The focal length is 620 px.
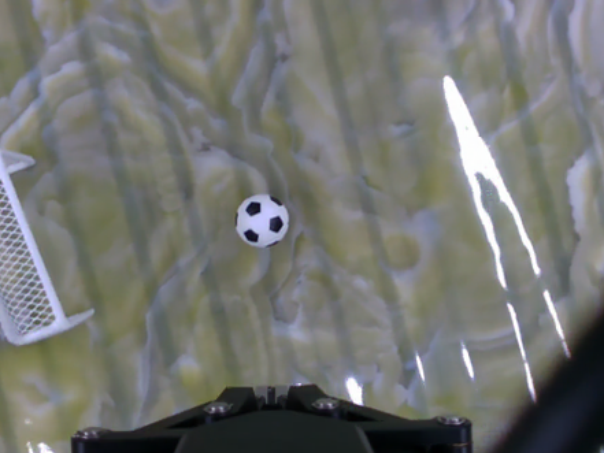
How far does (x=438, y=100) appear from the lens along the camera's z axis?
434mm

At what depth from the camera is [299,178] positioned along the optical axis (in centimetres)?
42.9

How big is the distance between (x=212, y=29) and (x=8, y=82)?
14.4 centimetres

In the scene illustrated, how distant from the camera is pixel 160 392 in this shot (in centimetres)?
42.4

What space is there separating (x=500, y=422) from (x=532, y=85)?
23.6cm

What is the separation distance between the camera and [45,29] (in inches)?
16.48

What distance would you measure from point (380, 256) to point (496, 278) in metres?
0.08

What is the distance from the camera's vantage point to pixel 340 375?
0.43 m

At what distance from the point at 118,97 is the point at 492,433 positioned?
34.9cm

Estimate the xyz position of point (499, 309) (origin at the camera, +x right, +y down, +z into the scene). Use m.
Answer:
(0.137, 0.058, 0.437)

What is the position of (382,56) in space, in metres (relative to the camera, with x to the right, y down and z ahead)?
(0.055, -0.117, 0.432)

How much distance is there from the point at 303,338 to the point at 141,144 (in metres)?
0.17

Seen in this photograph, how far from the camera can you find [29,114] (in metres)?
0.42

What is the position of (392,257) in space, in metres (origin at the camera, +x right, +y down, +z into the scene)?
(0.063, 0.022, 0.433)

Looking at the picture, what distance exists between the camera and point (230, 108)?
426 mm

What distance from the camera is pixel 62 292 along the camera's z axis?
420mm

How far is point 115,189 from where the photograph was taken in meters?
0.42

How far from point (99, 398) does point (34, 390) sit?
4.4 cm
